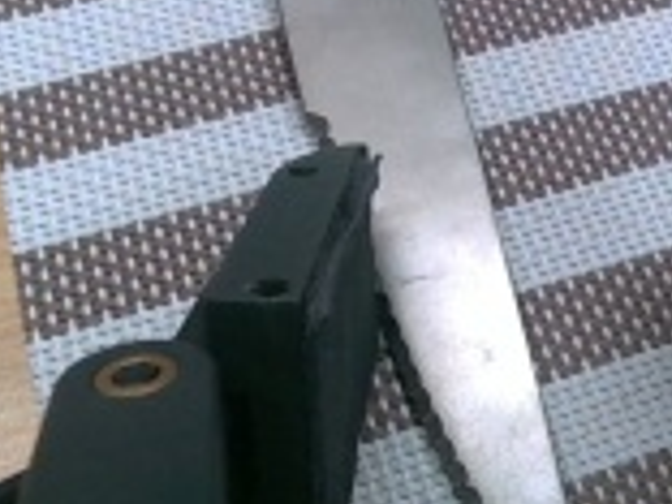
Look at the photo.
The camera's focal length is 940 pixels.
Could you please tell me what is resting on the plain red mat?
The mat is not plain red but striped in brown and pale blue, and a metal blade is lying on it.
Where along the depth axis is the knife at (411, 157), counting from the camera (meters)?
The camera is 0.117m from the knife at (411, 157).
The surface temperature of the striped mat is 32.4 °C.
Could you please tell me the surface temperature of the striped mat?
The surface temperature of the striped mat is 32.4 °C.
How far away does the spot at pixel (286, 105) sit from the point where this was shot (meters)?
It's roughly 0.123m from the lens.
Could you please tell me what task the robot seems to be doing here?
The gripper seems to be reaching for, or handling, the metal blade lying on the striped mat.
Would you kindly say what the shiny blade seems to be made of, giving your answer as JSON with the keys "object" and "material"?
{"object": "blade", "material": "metal"}
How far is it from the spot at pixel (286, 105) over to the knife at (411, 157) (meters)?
roughly 0.018m
